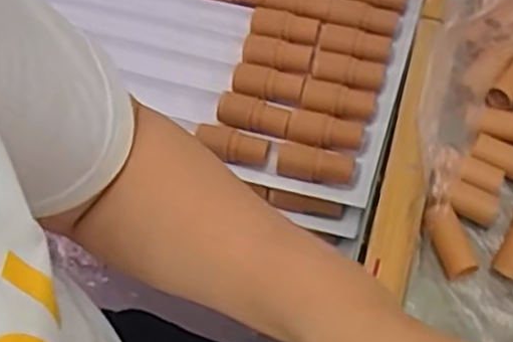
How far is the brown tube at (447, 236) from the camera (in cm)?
46.7
